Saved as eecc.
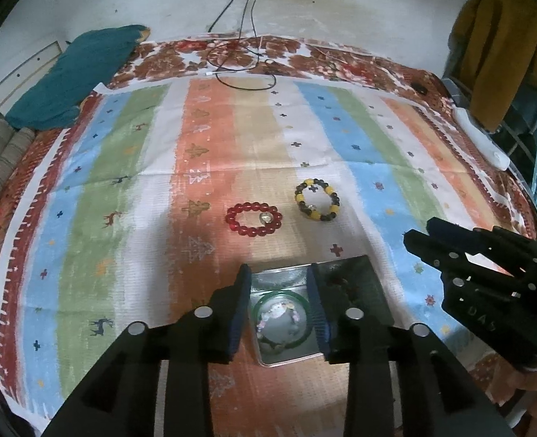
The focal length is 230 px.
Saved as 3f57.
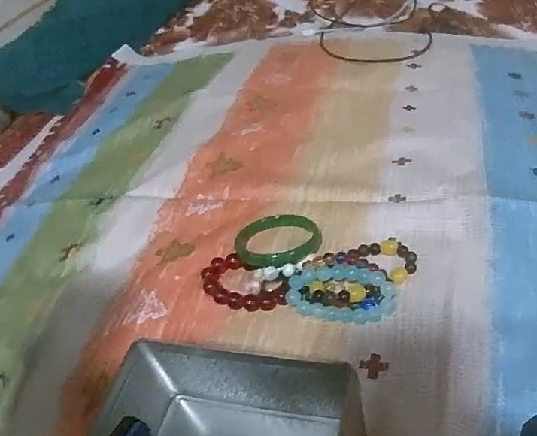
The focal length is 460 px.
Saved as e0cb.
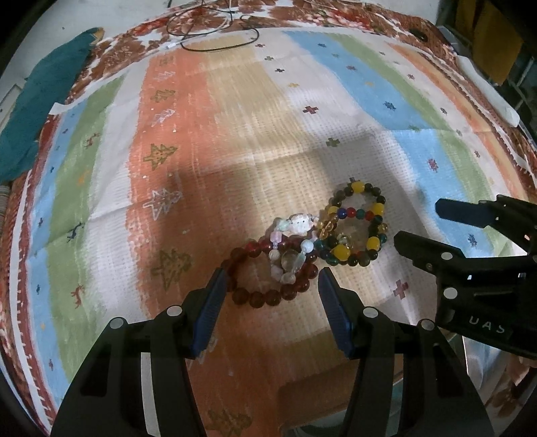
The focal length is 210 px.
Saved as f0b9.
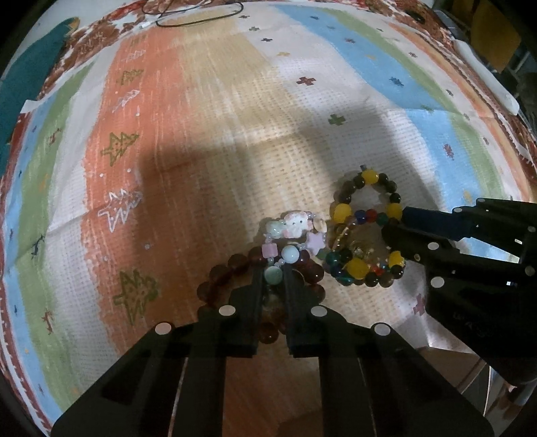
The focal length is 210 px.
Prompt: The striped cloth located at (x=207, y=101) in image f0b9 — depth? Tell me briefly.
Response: Maybe 15.8 centimetres.

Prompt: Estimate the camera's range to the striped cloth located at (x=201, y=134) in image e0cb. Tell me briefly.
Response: 21.5 centimetres.

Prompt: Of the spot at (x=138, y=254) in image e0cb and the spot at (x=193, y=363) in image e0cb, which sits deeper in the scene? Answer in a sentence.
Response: The spot at (x=138, y=254) in image e0cb is further away.

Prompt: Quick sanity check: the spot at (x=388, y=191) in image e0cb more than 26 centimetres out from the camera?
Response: no

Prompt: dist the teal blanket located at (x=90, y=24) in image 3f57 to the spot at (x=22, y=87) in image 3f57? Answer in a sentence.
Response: The distance is about 18.7 centimetres.

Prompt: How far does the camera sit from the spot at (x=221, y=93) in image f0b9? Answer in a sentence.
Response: I'd estimate 16.1 centimetres.

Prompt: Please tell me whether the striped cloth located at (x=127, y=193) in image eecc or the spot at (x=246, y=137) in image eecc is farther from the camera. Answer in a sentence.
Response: The spot at (x=246, y=137) in image eecc is farther.

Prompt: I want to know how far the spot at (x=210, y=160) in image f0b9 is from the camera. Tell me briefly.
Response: 14.2 centimetres.

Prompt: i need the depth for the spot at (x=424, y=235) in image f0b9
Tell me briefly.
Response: 9.8 centimetres, roughly.

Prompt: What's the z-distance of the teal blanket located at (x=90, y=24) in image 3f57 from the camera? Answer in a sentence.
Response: The teal blanket located at (x=90, y=24) in image 3f57 sits about 86.9 centimetres away.

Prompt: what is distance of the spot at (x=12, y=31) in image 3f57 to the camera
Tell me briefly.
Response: Around 100.3 centimetres.

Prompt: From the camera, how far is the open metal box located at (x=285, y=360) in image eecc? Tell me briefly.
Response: Estimated at 21.2 centimetres.

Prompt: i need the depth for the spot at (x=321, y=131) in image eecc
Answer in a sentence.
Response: The camera is 46.8 centimetres from the spot at (x=321, y=131) in image eecc.

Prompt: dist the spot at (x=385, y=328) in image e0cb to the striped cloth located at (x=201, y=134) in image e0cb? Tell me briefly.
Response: About 24.3 centimetres, straight-line.

